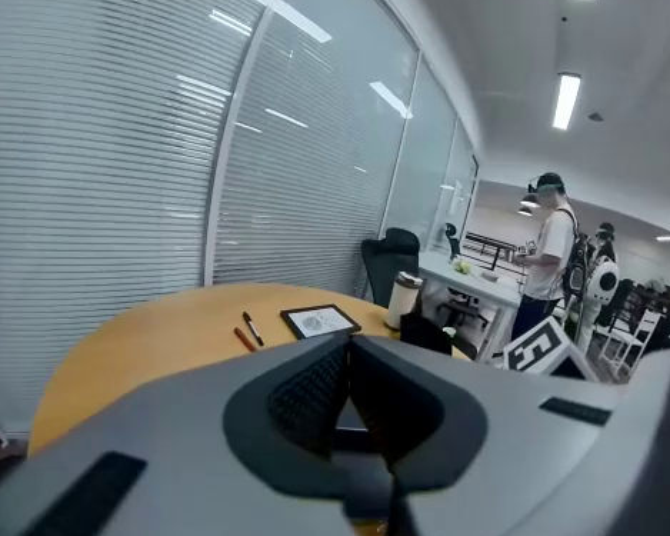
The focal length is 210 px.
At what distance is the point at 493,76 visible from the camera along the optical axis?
1.870 metres

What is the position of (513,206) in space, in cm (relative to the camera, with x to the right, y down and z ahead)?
(391.8, -121.9, 374.7)

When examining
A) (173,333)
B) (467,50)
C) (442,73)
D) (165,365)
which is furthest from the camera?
(467,50)

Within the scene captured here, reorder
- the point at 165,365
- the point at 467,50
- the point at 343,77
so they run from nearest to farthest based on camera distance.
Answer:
the point at 165,365 → the point at 343,77 → the point at 467,50

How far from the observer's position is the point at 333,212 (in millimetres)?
1091

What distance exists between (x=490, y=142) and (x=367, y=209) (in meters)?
3.557

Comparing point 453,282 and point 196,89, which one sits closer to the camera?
point 196,89

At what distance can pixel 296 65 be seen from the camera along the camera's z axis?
61.6 centimetres

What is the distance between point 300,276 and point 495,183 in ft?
13.101

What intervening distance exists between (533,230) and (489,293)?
4.000m

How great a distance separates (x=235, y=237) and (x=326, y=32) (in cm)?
97.7

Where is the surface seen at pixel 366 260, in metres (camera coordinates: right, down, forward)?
(0.190, -0.041, 1.302)

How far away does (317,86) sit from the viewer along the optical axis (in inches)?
28.32

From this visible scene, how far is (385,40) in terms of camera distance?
2.652 feet

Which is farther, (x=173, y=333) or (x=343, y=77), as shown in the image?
(x=343, y=77)

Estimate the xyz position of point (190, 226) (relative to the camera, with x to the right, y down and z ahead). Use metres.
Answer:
(-0.491, -0.126, 0.651)

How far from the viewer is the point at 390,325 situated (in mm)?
711

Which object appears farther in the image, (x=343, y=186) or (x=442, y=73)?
(x=442, y=73)

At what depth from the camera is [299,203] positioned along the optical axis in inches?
36.40

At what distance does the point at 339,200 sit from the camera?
1086mm

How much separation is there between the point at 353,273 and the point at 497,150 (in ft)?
12.162

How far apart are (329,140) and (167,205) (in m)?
0.716

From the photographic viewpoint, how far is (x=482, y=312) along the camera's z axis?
2491 millimetres
